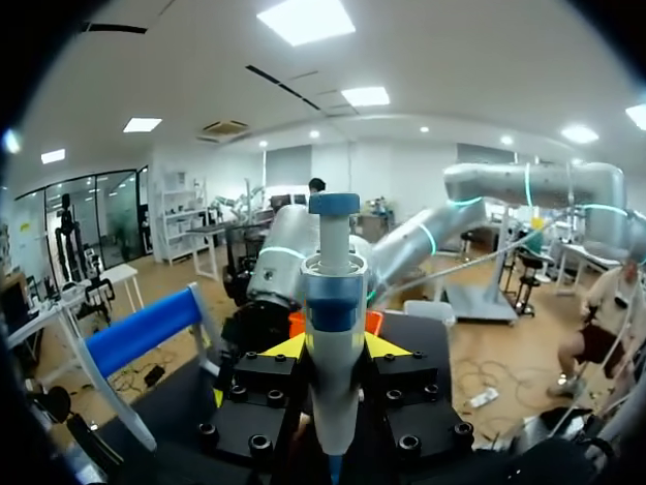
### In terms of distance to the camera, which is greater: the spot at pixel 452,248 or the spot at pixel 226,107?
The spot at pixel 226,107.

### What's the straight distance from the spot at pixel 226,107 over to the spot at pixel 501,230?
13.1 feet.

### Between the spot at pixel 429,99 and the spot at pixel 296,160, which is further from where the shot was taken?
The spot at pixel 296,160.

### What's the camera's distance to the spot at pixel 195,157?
14.3 feet.

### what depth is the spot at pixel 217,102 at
8.0 feet.

